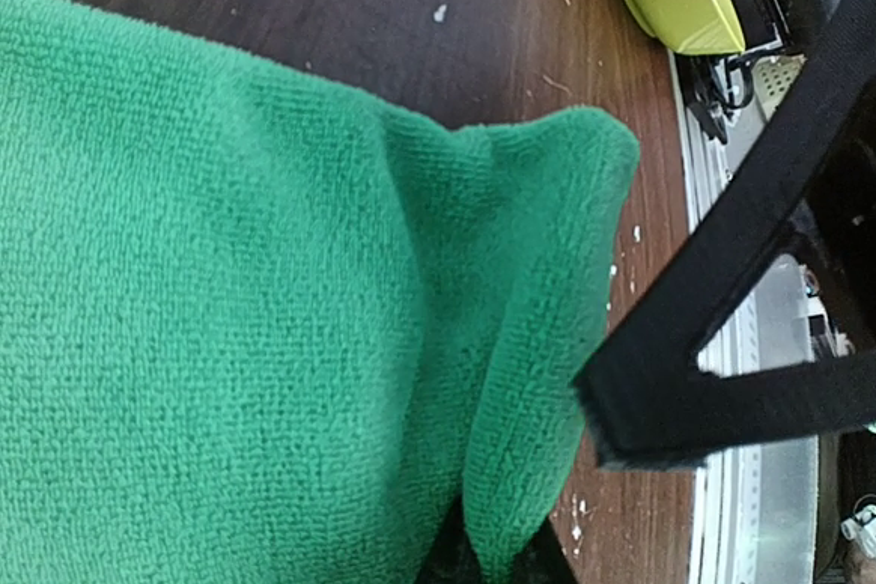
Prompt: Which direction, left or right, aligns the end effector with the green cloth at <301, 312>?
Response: Left

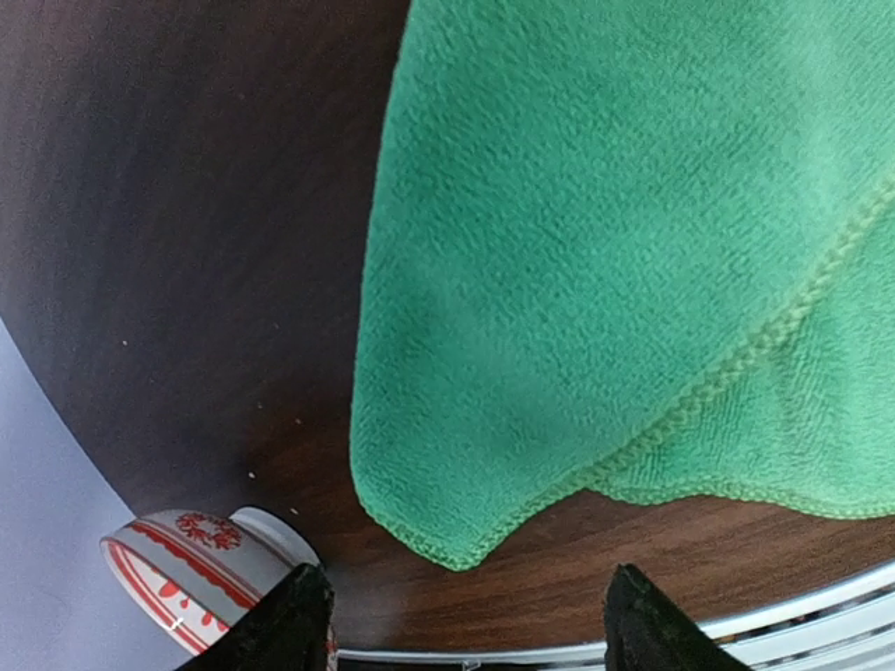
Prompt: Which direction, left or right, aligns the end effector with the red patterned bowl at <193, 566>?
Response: Left

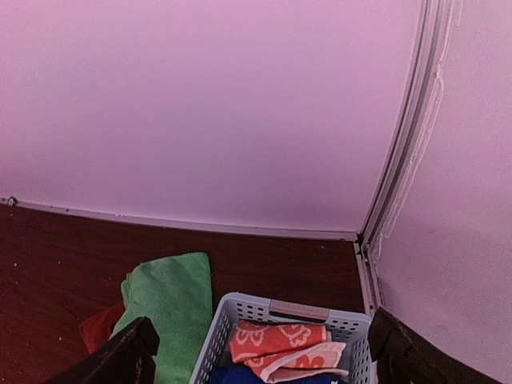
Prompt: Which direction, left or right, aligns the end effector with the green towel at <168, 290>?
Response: Left

